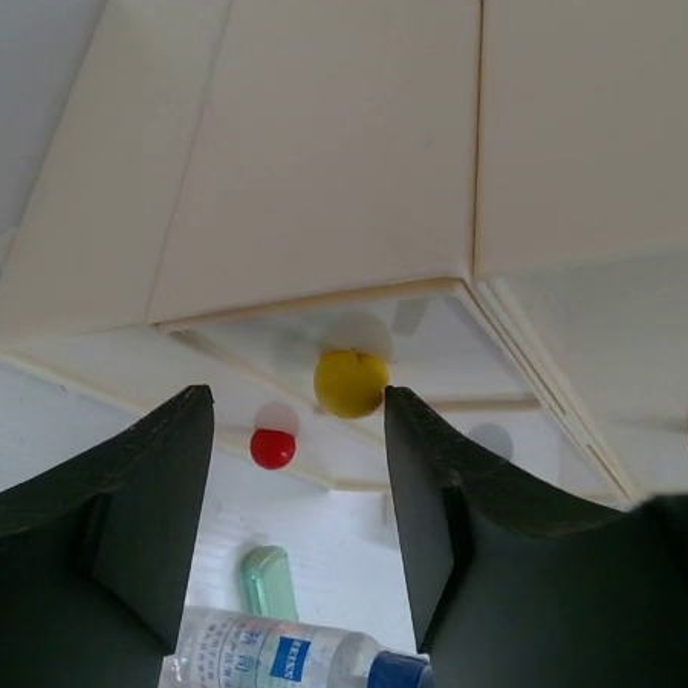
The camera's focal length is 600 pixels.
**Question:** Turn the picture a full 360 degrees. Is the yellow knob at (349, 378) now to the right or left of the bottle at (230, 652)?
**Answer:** Right

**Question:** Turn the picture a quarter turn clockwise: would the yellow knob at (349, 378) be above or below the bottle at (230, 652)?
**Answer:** Below

